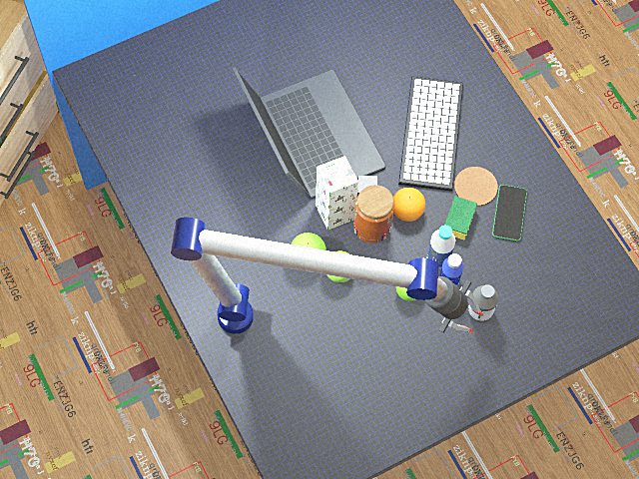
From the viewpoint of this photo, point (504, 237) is 3.0 m away.
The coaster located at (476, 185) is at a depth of 3.1 m.
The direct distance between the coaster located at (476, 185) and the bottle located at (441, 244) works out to 0.3 m.
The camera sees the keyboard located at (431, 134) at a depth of 3.1 m.
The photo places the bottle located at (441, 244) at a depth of 2.9 m.
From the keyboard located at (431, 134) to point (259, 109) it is 0.4 m.
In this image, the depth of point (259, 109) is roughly 3.0 m.
